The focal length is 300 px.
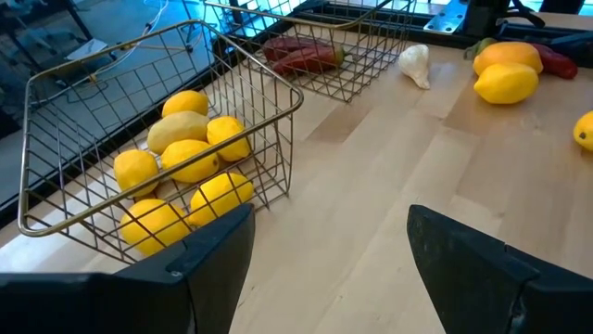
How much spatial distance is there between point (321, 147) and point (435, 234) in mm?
301

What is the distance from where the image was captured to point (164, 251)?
0.071m

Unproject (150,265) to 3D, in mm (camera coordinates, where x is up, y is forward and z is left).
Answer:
(-21, 64, 32)

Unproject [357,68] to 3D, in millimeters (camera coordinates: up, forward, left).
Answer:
(170, 503, -97)

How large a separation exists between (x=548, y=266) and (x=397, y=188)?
267mm

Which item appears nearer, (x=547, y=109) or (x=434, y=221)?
(x=434, y=221)

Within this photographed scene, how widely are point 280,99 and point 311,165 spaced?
0.155m

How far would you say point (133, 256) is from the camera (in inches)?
12.26

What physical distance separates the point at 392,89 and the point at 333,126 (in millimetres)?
119

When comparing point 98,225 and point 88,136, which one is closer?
point 98,225

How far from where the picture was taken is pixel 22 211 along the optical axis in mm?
198

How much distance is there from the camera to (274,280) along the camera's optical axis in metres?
0.274

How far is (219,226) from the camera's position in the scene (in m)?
0.086

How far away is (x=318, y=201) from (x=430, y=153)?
0.146m

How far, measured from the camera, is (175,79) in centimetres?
58.7

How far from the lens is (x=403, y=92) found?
0.439 meters

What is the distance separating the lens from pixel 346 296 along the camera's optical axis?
25.5cm

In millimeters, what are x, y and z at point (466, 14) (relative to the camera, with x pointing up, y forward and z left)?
(251, 481, -271)

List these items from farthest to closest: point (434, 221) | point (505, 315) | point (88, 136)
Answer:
point (88, 136), point (434, 221), point (505, 315)

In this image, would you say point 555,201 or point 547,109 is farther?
point 547,109

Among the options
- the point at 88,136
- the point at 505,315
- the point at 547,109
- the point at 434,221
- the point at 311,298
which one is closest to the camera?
the point at 505,315

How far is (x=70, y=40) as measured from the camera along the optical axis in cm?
261.3

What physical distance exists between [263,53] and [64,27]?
295.9 centimetres
